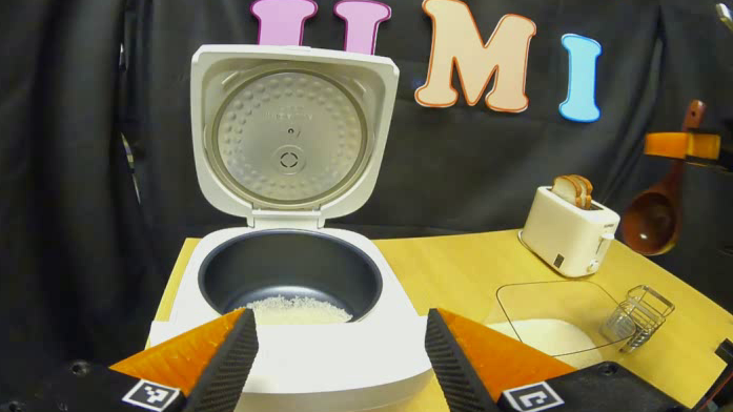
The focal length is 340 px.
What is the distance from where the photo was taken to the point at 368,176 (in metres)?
0.40

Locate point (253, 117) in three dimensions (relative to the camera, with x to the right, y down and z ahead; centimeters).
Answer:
(-12.0, -10.6, 33.2)

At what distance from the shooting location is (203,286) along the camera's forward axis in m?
0.29

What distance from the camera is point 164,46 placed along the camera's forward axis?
1.689 ft

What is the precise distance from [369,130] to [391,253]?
15.12 inches

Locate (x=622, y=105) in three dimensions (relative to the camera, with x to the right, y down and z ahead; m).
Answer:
(0.777, -0.314, 0.753)

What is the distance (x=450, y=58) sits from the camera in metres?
0.67

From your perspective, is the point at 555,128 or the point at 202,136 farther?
the point at 555,128

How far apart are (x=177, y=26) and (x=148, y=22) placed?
65mm

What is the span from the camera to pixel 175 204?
2.155ft

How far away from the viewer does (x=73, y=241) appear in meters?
0.46

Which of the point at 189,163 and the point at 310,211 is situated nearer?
the point at 310,211

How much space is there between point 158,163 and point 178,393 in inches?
26.76

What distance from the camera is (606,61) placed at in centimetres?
70.5

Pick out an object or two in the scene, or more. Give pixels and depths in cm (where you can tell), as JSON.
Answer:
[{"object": "white rice cooker", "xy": [304, 375]}, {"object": "wooden table", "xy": [450, 270], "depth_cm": 63.6}, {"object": "small wire chopstick holder", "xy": [637, 311]}, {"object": "white toaster", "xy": [570, 238], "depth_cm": 58.4}, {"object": "brown wooden spoon", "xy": [654, 219]}, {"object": "clear container", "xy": [553, 320]}]

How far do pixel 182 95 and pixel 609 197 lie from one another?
3.931 feet

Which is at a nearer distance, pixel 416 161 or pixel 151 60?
pixel 151 60

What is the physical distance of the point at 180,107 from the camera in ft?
1.93
